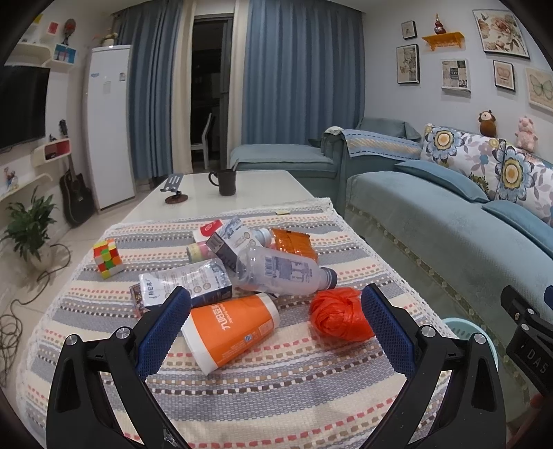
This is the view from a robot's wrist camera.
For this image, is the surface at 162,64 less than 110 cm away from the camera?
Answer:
No.
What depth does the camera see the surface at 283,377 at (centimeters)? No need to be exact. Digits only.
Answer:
20
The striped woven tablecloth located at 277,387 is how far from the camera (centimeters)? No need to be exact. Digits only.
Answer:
19
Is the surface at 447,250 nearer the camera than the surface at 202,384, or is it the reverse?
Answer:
surface at 202,384
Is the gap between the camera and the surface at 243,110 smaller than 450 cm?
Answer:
Yes.
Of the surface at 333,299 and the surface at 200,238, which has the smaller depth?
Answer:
surface at 333,299
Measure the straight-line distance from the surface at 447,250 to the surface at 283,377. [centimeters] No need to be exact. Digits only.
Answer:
73
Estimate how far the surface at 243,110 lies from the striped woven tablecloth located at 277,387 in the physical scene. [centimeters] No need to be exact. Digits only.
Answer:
240
